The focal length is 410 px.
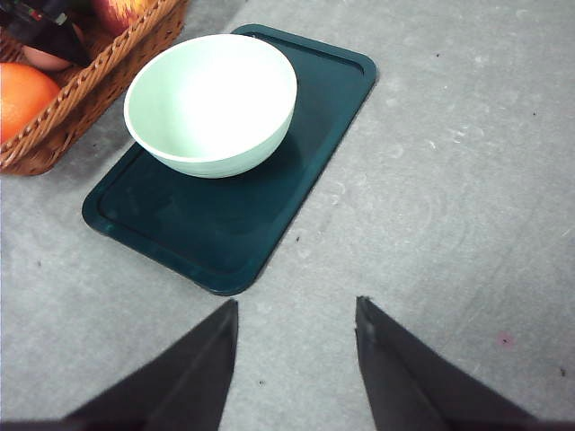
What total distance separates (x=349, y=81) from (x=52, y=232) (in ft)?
0.96

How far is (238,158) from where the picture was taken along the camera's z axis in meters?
0.29

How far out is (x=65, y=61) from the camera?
1.291 ft

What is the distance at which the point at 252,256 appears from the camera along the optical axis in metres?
0.30

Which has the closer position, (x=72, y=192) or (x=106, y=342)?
(x=106, y=342)

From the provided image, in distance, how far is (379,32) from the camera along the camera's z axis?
42.5 cm

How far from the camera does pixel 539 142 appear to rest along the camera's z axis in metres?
0.35

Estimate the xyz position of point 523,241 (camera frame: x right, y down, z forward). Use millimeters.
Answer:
(169, 21, 304)

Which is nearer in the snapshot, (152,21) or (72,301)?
(72,301)

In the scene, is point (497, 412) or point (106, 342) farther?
point (106, 342)

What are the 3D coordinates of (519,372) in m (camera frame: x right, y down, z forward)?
(0.144, 0.101, 0.262)

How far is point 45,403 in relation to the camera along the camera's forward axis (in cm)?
27.0

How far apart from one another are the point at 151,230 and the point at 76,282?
66mm

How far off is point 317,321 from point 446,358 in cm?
8.8

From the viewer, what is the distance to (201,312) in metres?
0.29

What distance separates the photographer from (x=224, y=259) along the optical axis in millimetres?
307

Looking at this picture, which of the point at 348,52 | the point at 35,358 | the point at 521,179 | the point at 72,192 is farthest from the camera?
the point at 348,52

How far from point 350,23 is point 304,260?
275 millimetres

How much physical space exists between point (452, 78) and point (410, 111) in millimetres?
59

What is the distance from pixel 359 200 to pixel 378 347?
0.24 m

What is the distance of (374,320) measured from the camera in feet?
0.35

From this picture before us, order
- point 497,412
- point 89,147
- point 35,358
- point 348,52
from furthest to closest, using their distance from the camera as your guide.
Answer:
point 348,52
point 89,147
point 35,358
point 497,412

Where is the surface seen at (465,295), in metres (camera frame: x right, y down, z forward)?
(0.120, 0.057, 0.287)
